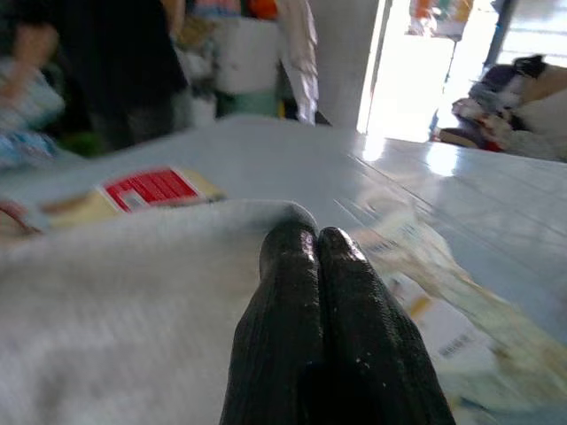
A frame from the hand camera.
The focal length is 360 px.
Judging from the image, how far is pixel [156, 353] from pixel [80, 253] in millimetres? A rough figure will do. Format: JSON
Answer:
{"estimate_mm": 36}
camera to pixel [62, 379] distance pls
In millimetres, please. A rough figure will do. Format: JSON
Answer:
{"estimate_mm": 102}
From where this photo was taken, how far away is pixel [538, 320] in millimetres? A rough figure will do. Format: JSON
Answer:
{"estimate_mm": 257}
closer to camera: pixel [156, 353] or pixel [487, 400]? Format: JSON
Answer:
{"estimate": "pixel [156, 353]"}
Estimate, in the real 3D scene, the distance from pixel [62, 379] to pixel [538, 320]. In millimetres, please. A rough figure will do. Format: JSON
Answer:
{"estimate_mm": 291}
